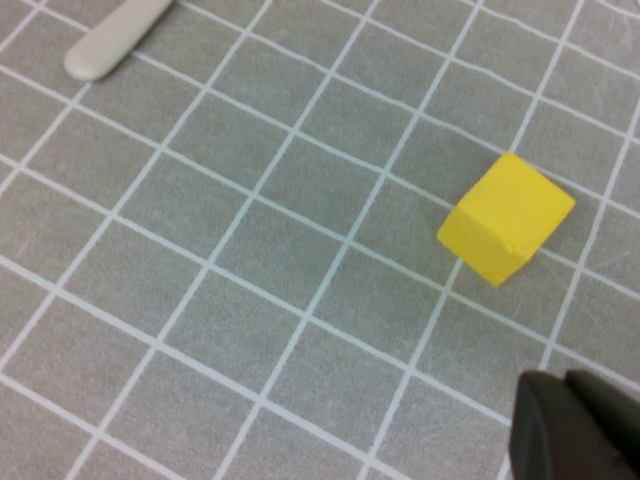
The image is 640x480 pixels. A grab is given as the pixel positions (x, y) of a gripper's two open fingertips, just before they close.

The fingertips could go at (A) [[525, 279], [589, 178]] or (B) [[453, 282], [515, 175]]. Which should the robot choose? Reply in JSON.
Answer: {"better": "B", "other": "finger_hits_object"}

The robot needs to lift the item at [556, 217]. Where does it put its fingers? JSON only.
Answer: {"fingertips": [[442, 191], [547, 274]]}

